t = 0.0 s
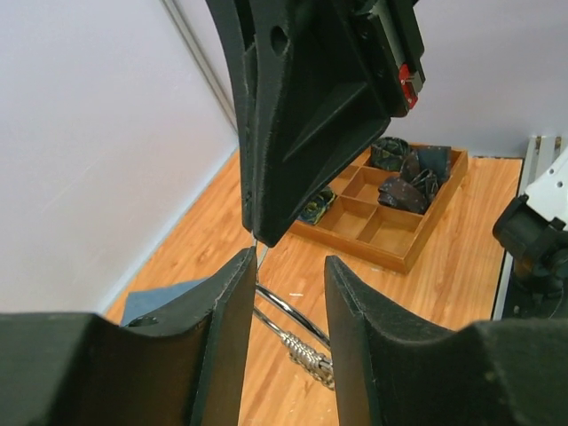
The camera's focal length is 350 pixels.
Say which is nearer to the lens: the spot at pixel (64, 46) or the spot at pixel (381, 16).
the spot at pixel (381, 16)
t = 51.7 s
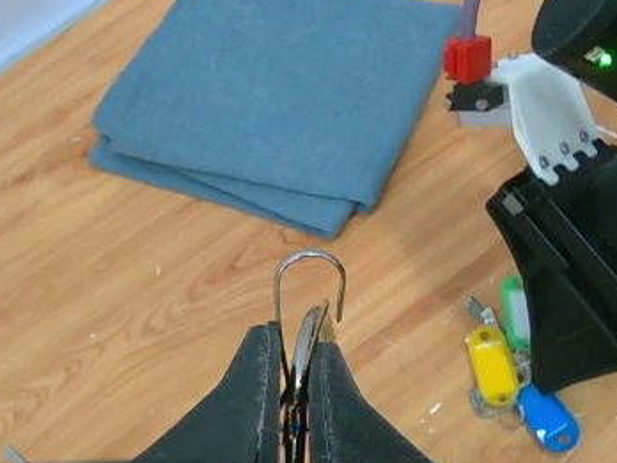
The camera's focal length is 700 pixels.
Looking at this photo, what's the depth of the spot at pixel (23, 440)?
~458 millimetres
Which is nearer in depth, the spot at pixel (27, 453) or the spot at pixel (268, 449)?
the spot at pixel (268, 449)
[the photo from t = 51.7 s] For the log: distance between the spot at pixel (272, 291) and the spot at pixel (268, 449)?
~386 millimetres
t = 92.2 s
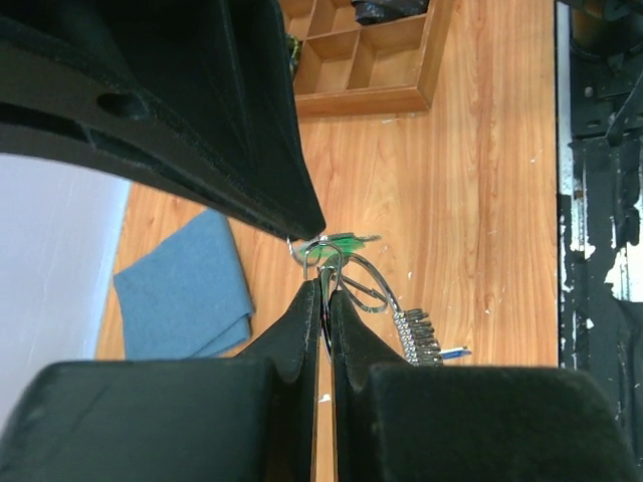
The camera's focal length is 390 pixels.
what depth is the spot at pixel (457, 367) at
~34 millimetres
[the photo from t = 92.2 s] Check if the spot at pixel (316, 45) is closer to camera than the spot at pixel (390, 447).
no
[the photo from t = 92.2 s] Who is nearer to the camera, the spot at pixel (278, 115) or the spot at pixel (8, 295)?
the spot at pixel (278, 115)
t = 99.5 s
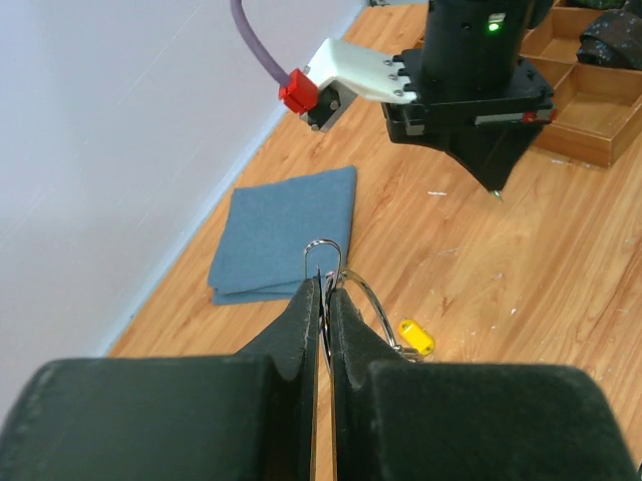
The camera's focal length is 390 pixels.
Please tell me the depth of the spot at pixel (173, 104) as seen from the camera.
~683 millimetres
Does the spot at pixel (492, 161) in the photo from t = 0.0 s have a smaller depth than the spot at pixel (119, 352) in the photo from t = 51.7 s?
no
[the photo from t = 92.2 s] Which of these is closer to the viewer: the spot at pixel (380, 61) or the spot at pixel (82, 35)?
the spot at pixel (82, 35)
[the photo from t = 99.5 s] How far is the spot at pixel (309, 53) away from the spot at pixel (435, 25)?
~680 millimetres
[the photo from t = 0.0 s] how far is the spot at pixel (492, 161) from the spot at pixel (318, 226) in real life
~353 millimetres
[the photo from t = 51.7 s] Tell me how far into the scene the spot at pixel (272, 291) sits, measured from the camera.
~469 millimetres
